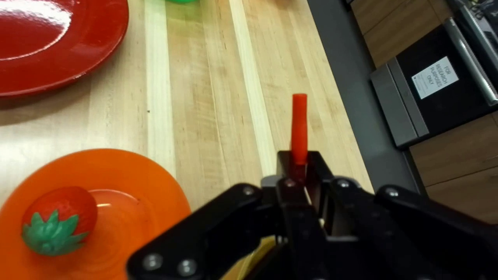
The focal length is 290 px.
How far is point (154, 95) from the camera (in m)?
0.304
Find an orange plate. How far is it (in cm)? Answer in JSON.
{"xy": [155, 186], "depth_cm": 23.0}
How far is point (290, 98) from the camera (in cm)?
41.7
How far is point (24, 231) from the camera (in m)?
0.175
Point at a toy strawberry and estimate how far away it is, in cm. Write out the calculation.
Location: (78, 202)
Opposite edges: (48, 192), (71, 252)
Apparent size = sqrt((71 - 48)^2 + (252 - 192)^2) = 64 px
Physical size ≈ 4.1 cm
Depth = focal length * physical size / apparent size = 290 * 4.1 / 64 = 18.6 cm
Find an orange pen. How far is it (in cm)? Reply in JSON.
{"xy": [299, 128], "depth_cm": 16.6}
